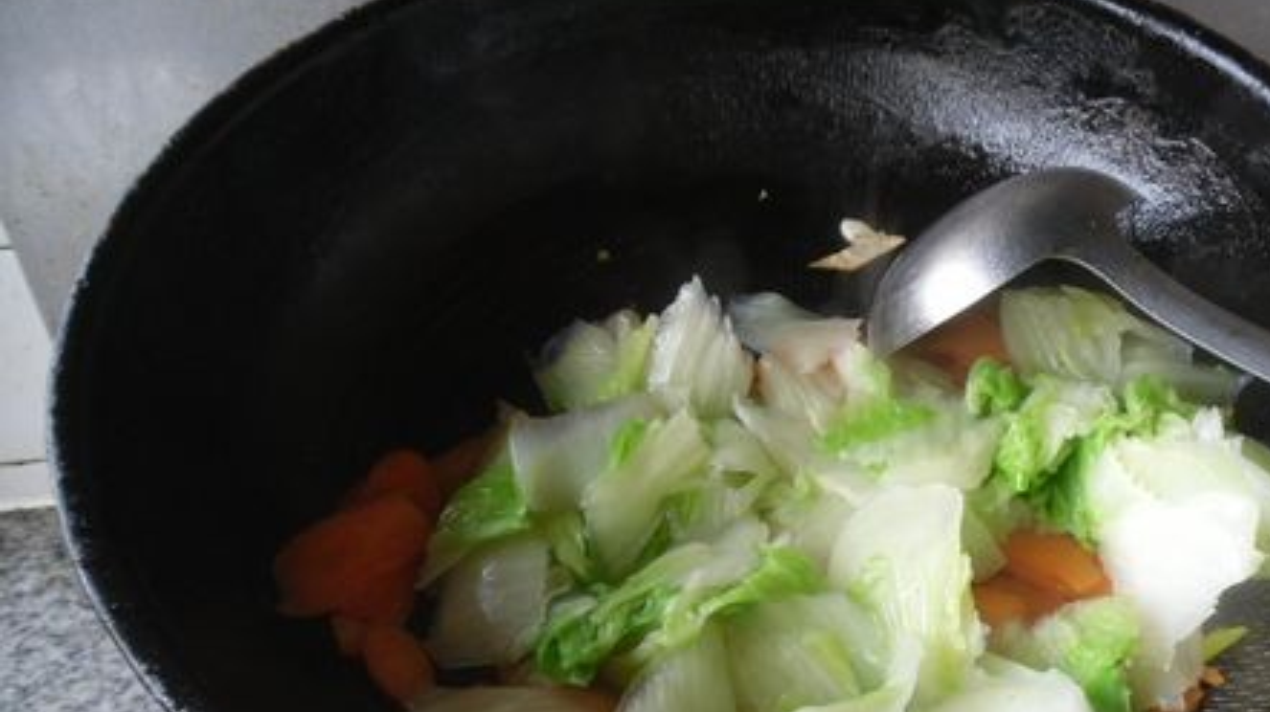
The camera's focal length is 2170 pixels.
Prompt: How far do you reckon the metal spoon handle @ (1262,348) is from the orange carrot piece @ (354,561) in metres?
Response: 0.234

Prompt: How much jaw opening does the orange carrot piece @ (354,561) require in metres?
Response: 0.029

Prompt: Tell me the distance from the camera to the metal spoon handle @ (1262,348). In metres, please.
Response: 0.543

Prompt: What is the distance between the camera and the orange carrot piece @ (354,561) in metres?
Response: 0.548

